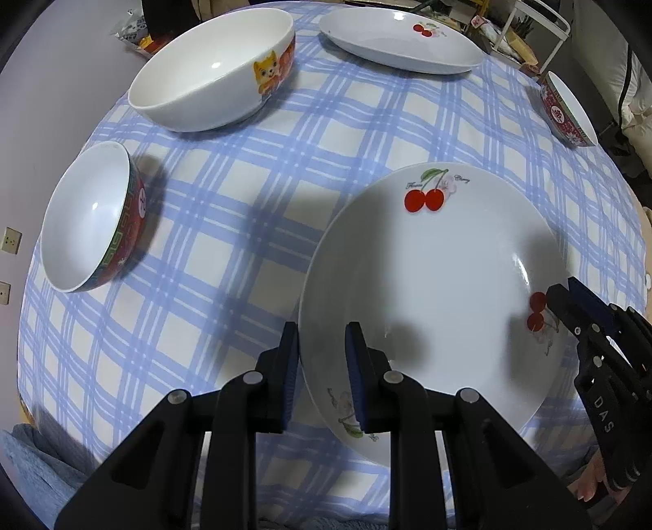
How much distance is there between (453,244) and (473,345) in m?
0.069

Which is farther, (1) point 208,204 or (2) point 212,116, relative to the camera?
(1) point 208,204

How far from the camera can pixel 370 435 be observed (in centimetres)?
11.3

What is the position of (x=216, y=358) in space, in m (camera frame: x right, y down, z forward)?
(-0.065, 0.058, 0.138)

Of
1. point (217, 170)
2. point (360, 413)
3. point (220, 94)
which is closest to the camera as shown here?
point (360, 413)

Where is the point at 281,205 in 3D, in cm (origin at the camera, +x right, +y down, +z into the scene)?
(-2.6, -3.8, 15.6)

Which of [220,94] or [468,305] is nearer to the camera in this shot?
[220,94]

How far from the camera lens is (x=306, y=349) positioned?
113 mm

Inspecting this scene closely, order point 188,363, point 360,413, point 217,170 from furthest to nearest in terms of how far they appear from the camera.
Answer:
1. point 217,170
2. point 188,363
3. point 360,413

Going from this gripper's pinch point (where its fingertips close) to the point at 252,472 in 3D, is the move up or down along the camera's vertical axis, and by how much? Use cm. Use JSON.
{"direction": "down", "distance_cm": 1.7}

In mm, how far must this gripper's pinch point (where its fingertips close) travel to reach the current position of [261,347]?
39

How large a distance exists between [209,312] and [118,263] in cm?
7.0

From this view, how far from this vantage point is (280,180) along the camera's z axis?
15.9 cm

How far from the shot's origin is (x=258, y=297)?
146mm

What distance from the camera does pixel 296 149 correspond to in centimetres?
16.3

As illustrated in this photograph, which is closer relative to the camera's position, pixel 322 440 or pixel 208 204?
pixel 322 440

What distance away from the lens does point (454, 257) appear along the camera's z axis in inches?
5.72

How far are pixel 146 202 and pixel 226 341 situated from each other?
124 mm

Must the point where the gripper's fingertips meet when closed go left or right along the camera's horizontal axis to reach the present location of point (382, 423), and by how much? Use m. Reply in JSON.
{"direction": "right", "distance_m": 0.018}

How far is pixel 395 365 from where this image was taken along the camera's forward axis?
136mm

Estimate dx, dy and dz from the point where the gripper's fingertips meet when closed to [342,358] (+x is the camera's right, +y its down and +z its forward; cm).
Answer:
(1.1, 1.7, 0.1)

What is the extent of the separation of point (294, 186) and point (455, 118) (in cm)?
15.5

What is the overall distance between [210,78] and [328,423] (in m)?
0.293

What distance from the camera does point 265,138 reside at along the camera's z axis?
165mm

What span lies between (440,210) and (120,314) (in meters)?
0.234

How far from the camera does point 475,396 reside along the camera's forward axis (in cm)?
6.2

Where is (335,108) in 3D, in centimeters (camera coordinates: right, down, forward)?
(1.1, -12.3, 17.0)
